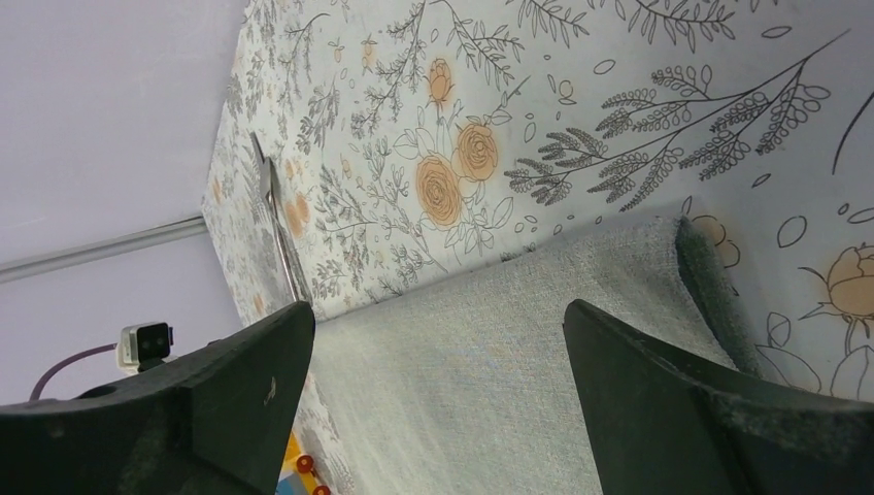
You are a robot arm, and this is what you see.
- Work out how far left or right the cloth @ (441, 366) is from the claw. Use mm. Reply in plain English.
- Seen from the wrist camera, the cloth @ (441, 366) is offset from the fingertips by 1 mm to the right.
